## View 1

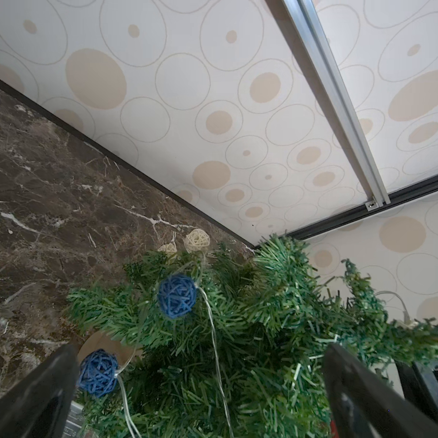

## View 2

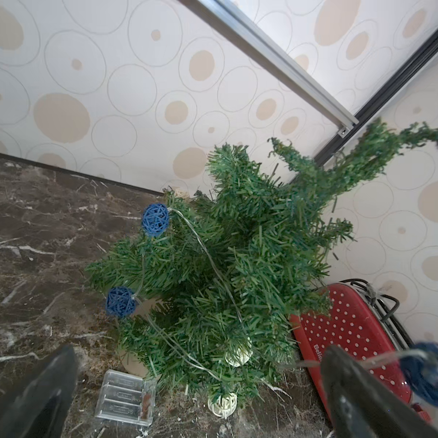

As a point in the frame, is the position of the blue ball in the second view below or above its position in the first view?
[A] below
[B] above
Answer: [B]
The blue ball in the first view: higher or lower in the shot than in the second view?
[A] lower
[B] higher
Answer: [A]
